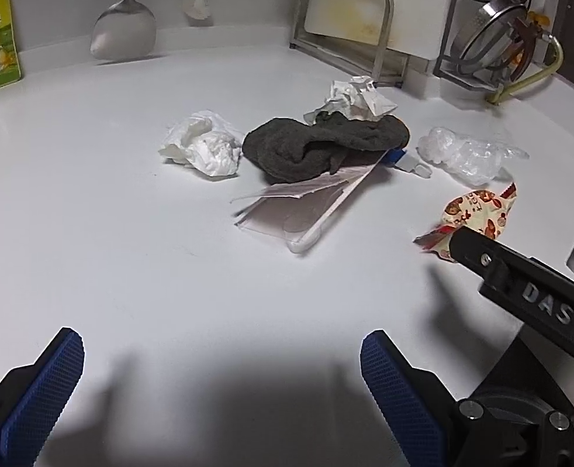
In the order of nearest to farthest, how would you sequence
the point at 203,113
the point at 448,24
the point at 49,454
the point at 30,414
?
the point at 30,414
the point at 49,454
the point at 203,113
the point at 448,24

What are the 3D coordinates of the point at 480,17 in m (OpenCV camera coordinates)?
(0.319, -0.325, 0.423)

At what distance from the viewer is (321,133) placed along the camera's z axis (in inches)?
8.82

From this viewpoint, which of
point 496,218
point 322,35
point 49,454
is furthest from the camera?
point 322,35

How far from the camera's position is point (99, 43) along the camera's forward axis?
392 mm

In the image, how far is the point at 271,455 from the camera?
0.414 ft

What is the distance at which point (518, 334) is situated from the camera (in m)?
0.21

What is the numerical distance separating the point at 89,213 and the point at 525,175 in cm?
50.9

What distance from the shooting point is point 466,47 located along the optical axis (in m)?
0.46

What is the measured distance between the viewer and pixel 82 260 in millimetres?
178

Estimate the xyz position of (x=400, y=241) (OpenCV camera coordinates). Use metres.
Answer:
(0.080, 0.006, 0.245)

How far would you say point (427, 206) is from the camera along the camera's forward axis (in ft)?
0.95

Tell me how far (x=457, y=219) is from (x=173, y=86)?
34.3cm

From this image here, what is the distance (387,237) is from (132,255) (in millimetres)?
168

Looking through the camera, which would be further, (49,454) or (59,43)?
(59,43)

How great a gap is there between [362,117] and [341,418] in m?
0.24

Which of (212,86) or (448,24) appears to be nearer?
(212,86)

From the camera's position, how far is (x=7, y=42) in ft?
1.08

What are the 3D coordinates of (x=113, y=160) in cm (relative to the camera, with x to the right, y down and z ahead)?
(-13.5, -5.8, 25.5)

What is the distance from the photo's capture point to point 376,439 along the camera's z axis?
13.9 cm

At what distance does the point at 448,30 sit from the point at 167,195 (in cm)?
52.9

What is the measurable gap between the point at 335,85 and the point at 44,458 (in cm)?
34.8

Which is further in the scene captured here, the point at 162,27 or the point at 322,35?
the point at 322,35
